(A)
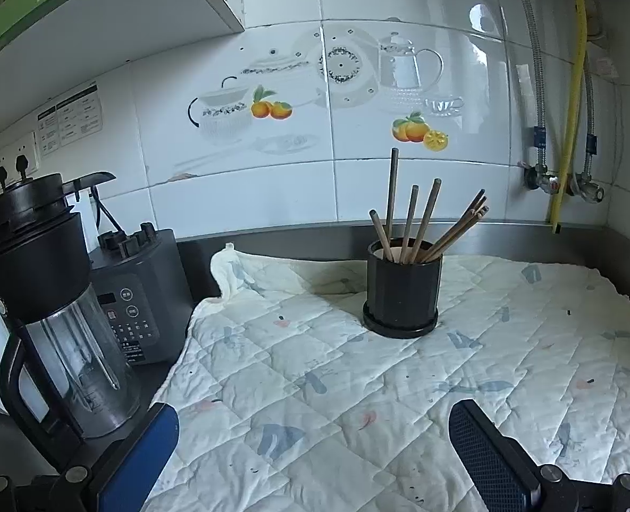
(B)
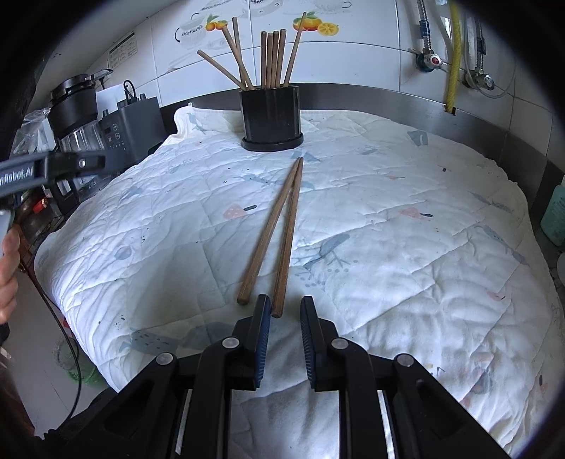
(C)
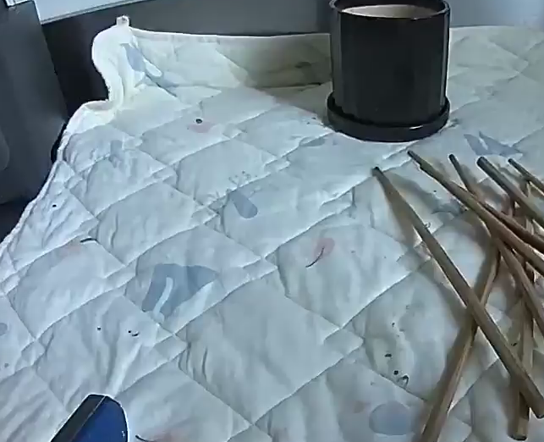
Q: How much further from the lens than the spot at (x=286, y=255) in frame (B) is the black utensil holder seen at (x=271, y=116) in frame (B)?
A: 0.147 meters
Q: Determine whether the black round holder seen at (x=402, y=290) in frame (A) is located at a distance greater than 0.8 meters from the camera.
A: no
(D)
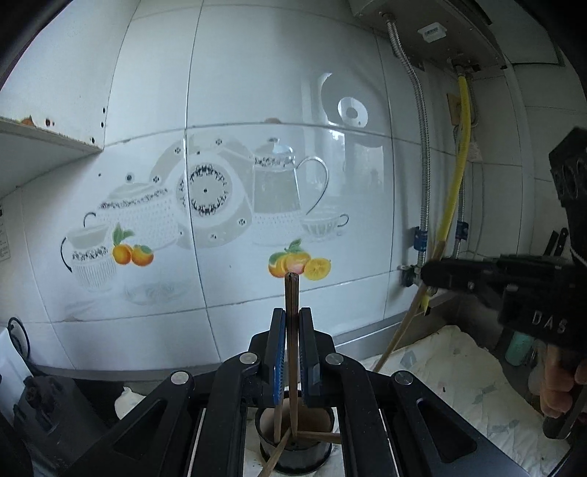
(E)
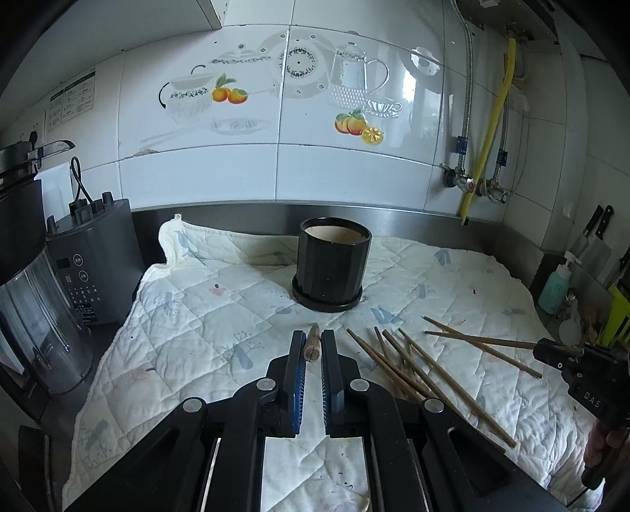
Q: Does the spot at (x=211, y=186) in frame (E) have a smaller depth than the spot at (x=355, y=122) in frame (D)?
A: no
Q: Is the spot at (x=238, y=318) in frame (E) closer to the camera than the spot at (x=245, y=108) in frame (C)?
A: yes
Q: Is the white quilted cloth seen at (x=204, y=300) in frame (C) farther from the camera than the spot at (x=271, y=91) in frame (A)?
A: no
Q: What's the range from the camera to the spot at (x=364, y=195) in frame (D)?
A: 0.345 meters
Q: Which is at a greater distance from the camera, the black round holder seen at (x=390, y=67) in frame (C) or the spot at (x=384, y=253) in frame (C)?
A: the black round holder seen at (x=390, y=67) in frame (C)
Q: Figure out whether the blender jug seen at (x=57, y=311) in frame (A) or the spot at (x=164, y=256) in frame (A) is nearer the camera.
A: the blender jug seen at (x=57, y=311) in frame (A)
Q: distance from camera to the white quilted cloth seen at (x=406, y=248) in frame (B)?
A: 0.155 meters
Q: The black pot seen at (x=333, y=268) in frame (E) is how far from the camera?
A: 0.324 meters
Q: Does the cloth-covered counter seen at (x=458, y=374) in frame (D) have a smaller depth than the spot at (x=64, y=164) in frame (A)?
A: yes
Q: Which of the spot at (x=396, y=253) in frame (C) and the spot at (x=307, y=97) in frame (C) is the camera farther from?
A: the spot at (x=307, y=97) in frame (C)
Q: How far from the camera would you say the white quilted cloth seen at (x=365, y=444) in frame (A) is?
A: 0.272 meters
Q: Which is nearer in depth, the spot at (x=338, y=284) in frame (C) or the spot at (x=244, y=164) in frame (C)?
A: the spot at (x=338, y=284) in frame (C)
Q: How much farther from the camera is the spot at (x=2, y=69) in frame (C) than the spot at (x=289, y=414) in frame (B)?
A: 0.310 meters
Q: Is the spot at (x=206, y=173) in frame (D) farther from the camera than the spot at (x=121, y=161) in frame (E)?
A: no
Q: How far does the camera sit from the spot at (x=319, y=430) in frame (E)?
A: 0.197 meters
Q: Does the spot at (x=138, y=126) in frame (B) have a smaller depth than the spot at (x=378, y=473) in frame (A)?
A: no
